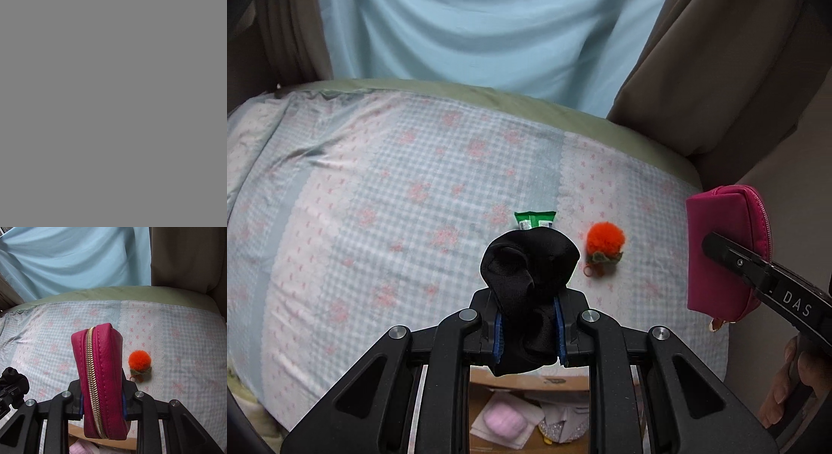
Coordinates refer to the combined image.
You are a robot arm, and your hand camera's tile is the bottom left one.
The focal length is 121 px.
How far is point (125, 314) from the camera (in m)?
0.50
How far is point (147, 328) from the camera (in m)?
0.45
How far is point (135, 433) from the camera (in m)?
0.29
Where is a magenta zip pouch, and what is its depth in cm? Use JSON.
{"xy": [101, 379], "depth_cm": 8.2}
